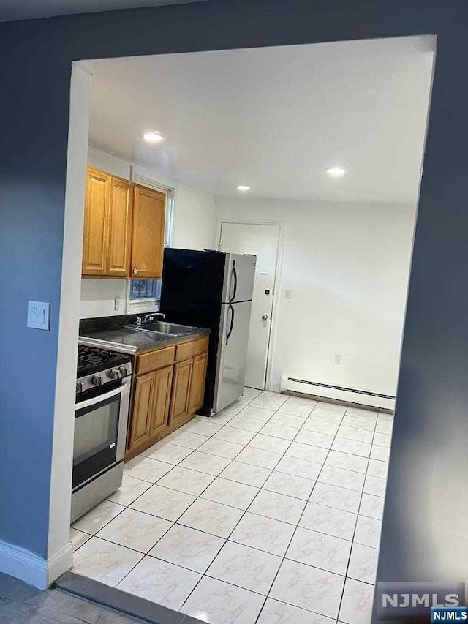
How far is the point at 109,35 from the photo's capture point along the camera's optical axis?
1.76 metres

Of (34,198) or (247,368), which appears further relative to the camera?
(247,368)

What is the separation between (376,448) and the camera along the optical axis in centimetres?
393

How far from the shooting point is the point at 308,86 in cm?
192

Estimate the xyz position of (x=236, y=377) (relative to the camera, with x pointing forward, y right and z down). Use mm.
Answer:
(4699, 27, 696)

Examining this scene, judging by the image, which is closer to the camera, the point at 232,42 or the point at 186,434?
the point at 232,42

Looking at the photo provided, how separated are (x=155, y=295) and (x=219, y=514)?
2.47 meters

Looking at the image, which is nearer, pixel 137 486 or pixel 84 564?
pixel 84 564

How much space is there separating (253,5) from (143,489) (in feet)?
8.79

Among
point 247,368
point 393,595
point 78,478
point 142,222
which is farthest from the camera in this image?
point 247,368

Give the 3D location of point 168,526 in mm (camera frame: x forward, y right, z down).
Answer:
(2520, -371, 1214)

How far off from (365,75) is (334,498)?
2.52m

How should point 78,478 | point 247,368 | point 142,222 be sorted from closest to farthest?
point 78,478, point 142,222, point 247,368

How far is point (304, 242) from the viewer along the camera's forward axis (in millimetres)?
5160

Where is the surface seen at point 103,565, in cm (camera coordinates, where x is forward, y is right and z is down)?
(215, -63, 123)

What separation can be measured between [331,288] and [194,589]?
3659mm

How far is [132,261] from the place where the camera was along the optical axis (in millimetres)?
3666

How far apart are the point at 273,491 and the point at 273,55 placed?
2574 mm

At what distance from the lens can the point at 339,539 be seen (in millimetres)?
2543

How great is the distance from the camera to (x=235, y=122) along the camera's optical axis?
252 centimetres

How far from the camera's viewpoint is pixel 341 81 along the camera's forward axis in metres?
1.84

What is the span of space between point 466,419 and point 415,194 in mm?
3237

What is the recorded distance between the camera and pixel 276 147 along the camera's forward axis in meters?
2.95
